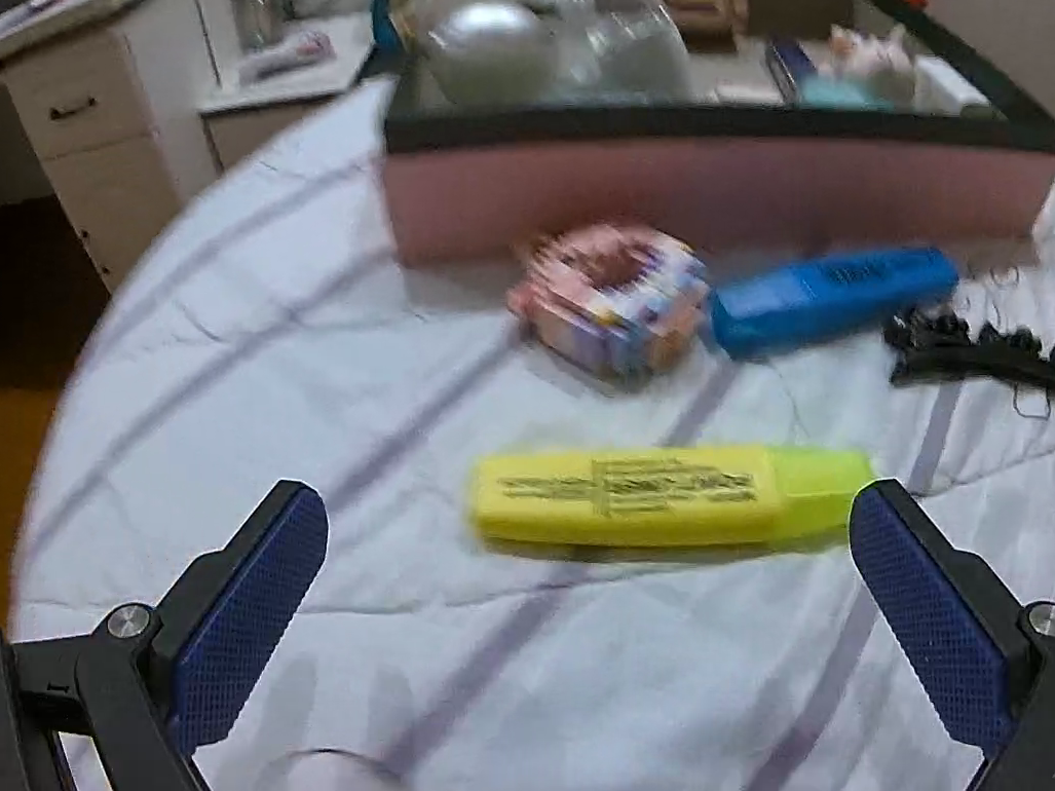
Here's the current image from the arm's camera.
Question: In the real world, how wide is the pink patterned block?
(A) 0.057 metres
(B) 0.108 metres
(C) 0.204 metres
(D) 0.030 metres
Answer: A

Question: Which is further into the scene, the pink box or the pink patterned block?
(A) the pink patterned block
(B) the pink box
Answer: B

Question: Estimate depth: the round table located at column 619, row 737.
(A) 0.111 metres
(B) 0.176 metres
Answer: A

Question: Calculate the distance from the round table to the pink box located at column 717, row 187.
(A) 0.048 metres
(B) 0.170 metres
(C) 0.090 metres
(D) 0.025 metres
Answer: B

